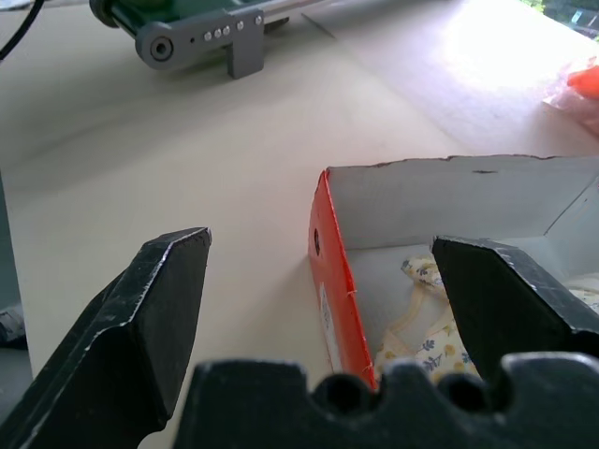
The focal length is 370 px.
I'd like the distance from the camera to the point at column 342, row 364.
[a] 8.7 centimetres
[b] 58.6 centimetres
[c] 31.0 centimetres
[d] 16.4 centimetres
[d] 16.4 centimetres
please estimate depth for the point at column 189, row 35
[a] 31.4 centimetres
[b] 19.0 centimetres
[a] 31.4 centimetres
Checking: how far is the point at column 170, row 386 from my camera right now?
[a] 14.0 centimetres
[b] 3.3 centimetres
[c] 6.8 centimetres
[c] 6.8 centimetres
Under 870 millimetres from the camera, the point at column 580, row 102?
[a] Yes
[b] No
[a] Yes
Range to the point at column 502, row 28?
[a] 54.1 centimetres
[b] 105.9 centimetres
[a] 54.1 centimetres
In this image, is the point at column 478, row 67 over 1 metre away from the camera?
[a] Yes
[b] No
[b] No
